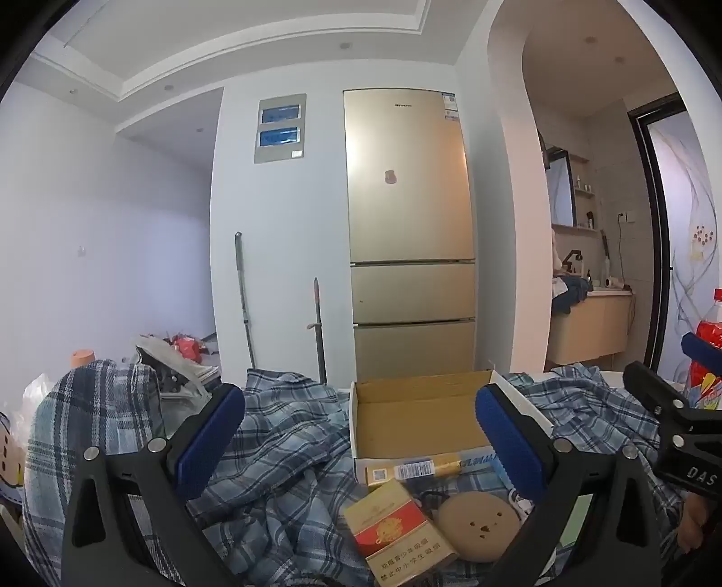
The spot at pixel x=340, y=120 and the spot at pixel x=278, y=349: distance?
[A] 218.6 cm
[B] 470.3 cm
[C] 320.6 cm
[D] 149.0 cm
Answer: D
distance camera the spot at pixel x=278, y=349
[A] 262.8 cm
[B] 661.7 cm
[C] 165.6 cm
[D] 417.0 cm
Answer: C
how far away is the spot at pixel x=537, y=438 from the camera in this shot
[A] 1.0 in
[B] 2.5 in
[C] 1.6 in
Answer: B
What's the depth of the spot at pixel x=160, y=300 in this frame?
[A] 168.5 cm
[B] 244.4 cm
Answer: B
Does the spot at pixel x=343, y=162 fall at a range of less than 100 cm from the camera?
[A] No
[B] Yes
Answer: A
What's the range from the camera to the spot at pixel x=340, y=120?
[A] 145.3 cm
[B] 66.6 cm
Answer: A
